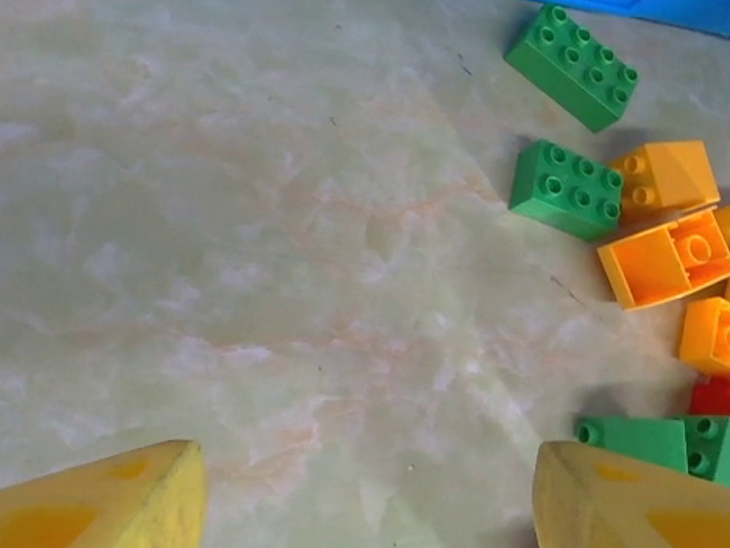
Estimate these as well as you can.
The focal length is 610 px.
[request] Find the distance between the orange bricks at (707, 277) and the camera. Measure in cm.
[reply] 27.4 cm.
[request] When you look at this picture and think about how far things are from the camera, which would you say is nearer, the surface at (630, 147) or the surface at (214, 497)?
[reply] The surface at (214, 497).
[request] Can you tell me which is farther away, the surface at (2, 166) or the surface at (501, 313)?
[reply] The surface at (501, 313).
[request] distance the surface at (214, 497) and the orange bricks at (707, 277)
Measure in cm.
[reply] 22.7 cm.
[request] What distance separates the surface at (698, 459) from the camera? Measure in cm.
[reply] 27.1 cm.
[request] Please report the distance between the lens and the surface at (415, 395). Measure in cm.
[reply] 25.6 cm.
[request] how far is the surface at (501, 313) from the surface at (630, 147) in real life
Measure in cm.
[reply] 12.8 cm.
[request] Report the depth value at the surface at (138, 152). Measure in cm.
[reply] 23.6 cm.
